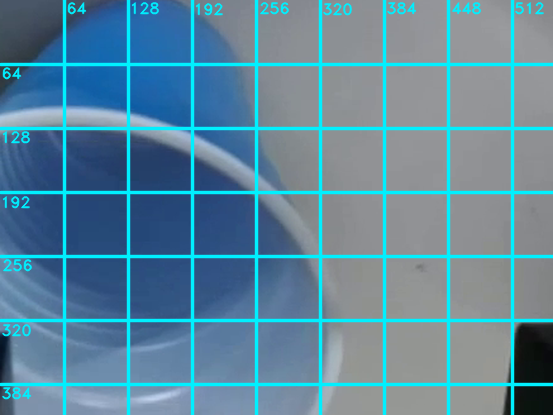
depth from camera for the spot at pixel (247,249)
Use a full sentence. The photo places the spot at pixel (247,249) at a depth of 22.3 centimetres.
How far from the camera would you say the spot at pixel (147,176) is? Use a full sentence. The spot at pixel (147,176) appears at a camera distance of 25.9 centimetres.
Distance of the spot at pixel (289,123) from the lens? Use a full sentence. Relative to the camera, the spot at pixel (289,123) sits at a depth of 27.6 centimetres.
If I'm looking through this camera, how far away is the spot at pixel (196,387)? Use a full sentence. Along the camera's viewing axis, the spot at pixel (196,387) is 20.5 centimetres out.
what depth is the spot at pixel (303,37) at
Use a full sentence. The camera's distance to the spot at pixel (303,37) comes out to 26.2 centimetres.
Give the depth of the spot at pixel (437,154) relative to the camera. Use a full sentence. The spot at pixel (437,154) sits 28.5 centimetres from the camera.
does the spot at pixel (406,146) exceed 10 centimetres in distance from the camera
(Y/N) Y
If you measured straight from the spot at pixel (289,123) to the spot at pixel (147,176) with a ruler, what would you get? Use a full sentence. The distance from the spot at pixel (289,123) to the spot at pixel (147,176) is 4.5 centimetres.
